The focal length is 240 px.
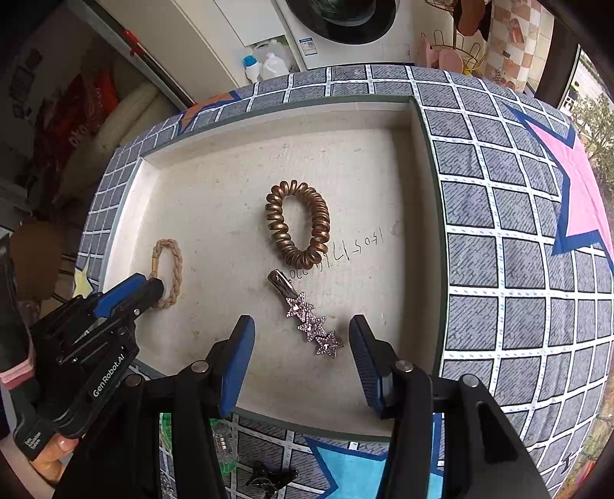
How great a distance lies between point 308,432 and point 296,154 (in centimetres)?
19.1

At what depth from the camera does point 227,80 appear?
79.9 centimetres

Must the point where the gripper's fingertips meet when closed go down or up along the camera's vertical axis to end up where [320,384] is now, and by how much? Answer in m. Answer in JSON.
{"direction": "down", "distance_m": 0.038}

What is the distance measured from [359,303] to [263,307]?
2.44 inches

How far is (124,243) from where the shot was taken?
211 mm

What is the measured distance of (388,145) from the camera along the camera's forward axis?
0.505ft

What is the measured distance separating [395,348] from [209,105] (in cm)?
33.0

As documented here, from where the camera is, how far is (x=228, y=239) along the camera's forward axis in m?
0.175

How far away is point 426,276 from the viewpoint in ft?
0.397

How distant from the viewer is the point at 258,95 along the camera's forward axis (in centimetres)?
21.7

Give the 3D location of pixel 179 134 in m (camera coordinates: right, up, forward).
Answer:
(-0.161, 0.169, 0.252)

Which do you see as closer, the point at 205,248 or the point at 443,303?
the point at 443,303

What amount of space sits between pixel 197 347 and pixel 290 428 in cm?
9.9

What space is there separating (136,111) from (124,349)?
1184 millimetres

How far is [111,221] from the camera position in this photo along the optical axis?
0.267 meters

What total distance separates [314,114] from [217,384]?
18.5 centimetres

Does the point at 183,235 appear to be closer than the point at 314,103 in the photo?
No

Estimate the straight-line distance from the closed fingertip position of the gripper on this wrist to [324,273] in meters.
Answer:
0.036

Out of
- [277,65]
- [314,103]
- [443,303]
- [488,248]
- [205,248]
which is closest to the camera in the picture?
[443,303]

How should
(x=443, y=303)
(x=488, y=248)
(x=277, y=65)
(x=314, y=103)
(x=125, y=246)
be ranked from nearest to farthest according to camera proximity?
1. (x=443, y=303)
2. (x=488, y=248)
3. (x=314, y=103)
4. (x=125, y=246)
5. (x=277, y=65)

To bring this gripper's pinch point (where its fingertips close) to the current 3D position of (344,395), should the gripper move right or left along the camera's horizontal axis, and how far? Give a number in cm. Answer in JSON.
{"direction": "right", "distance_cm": 2.5}

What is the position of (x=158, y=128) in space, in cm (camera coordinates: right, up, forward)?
(-22.7, 21.3, 28.3)

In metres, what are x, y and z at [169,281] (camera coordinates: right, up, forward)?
(-0.115, -0.017, 0.186)

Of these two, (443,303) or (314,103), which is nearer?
(443,303)

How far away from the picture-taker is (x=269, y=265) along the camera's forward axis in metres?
0.158

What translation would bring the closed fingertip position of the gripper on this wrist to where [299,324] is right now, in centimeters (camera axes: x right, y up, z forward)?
(-0.2, -0.2, 1.3)

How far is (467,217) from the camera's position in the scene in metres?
0.127
